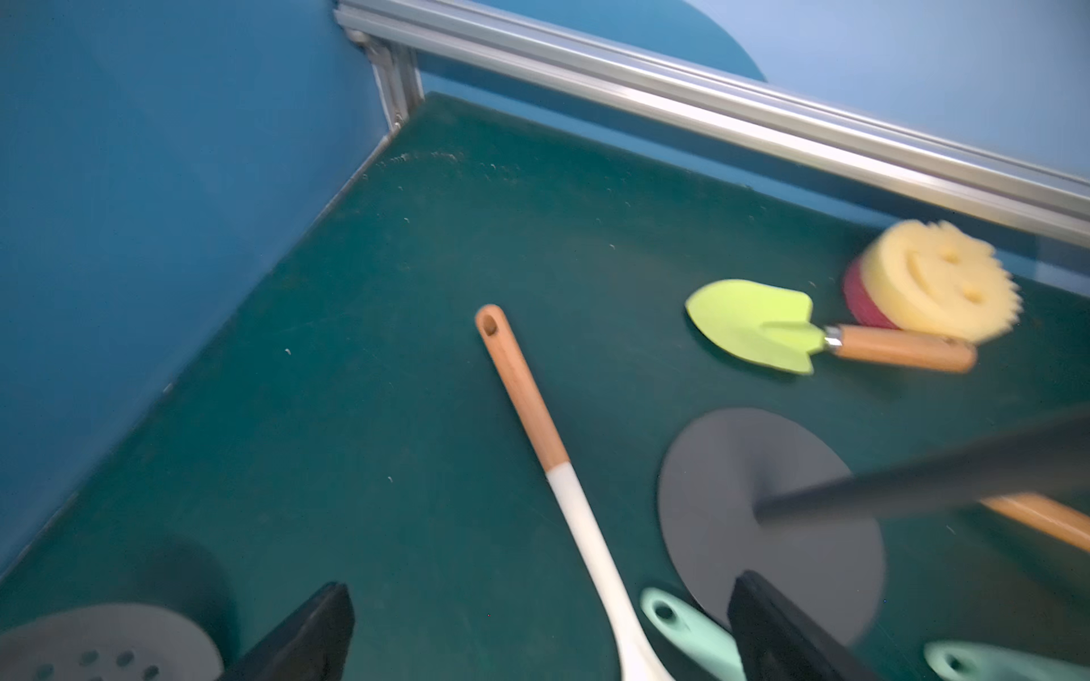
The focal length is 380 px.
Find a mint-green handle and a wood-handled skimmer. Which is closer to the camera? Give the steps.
Mint-green handle: at (691, 631), depth ~ 20.5 cm
Wood-handled skimmer: at (522, 389), depth ~ 25.5 cm
Compare the depths: 20.5 < 25.5
Answer: mint-green handle
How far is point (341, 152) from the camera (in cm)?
38.7
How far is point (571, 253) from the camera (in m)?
0.334
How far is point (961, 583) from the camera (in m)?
0.235
